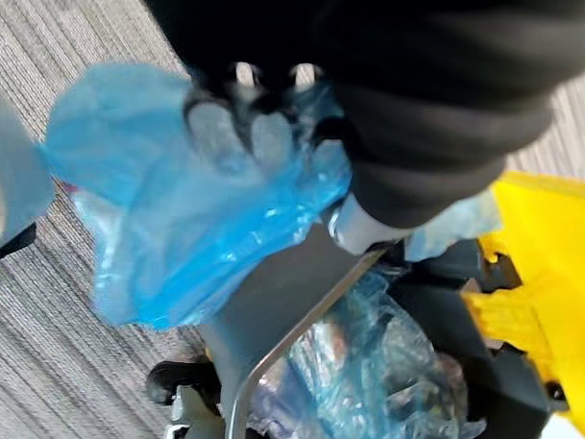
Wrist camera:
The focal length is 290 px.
depth reading for the surface at x=185, y=99 ... 9.1 cm
the surface at x=201, y=94 / the surface at x=534, y=431 distance ... 47.0 cm
range the surface at x=49, y=325 to the surface at x=558, y=371 ... 67.2 cm
the surface at x=558, y=371 depth (from camera) ... 29.6 cm
the surface at x=534, y=431 distance from viewpoint ... 31.8 cm
camera depth of the surface at x=220, y=188 ... 10.0 cm
the surface at x=62, y=384 distance to camera ... 46.1 cm
3D dist the surface at x=62, y=384 to the surface at x=220, y=188 ... 55.9 cm
